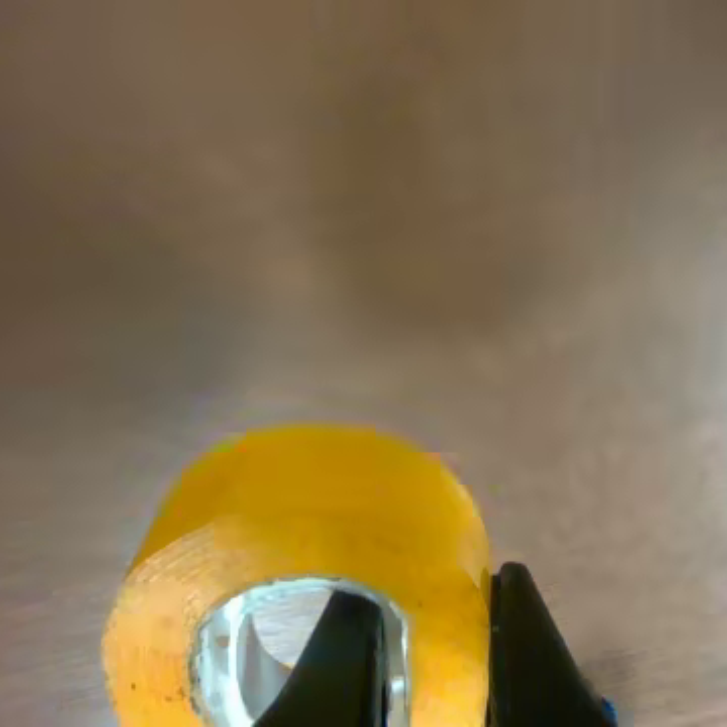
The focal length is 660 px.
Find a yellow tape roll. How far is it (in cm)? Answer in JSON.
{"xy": [312, 501], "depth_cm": 7.9}
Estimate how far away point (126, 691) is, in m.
0.086
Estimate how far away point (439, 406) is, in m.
0.137
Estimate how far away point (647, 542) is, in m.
0.152
